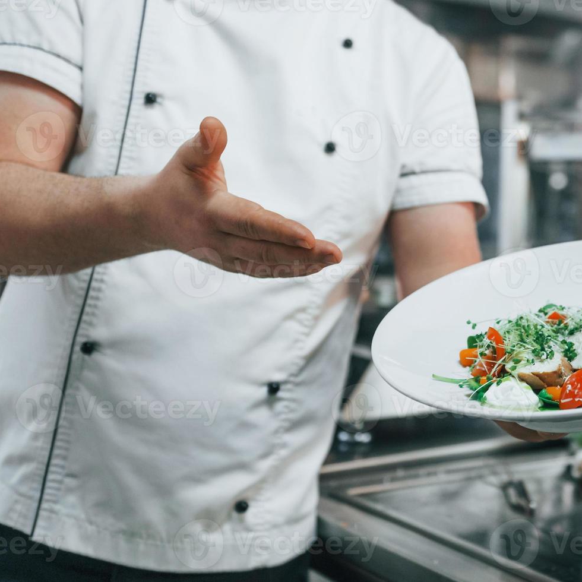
The distance separating the salad on plate at (575, 356) and the chicken breast slice at (546, 372) is roughly 1.7 in.
In the real scene, the short sleeve at (442, 139) and the white oval plate at (575, 284) are separated by 8.1 in, point to point.
